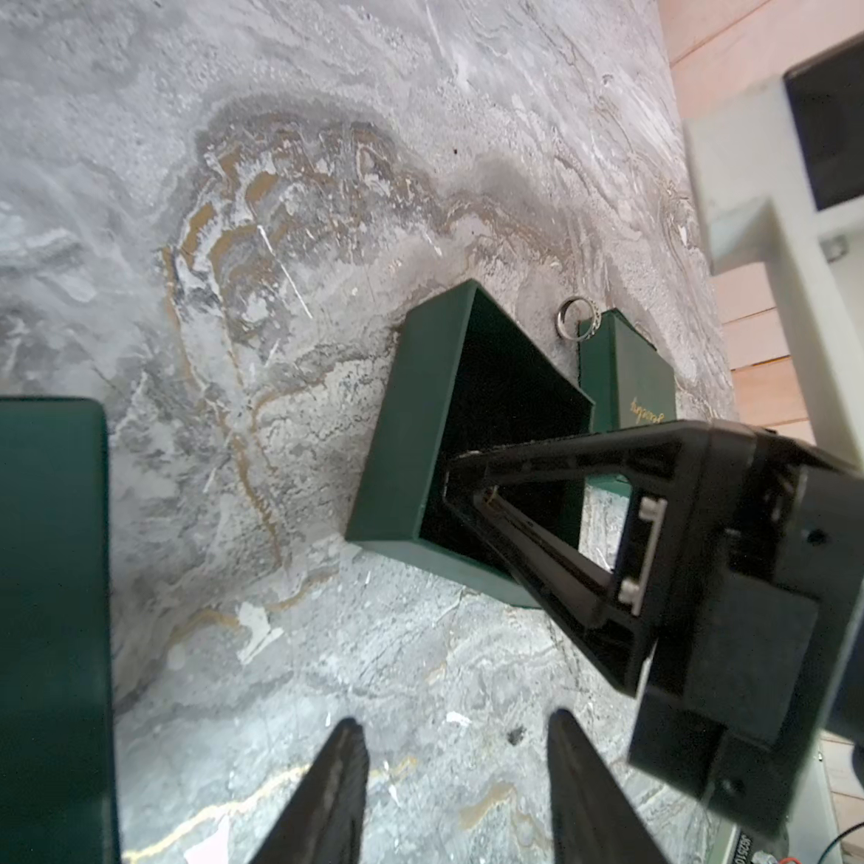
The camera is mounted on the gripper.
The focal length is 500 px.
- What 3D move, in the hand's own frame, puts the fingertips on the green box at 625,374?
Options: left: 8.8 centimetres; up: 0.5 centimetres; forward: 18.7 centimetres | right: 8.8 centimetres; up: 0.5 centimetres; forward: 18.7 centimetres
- right: 8.8 centimetres; up: 0.5 centimetres; forward: 18.7 centimetres
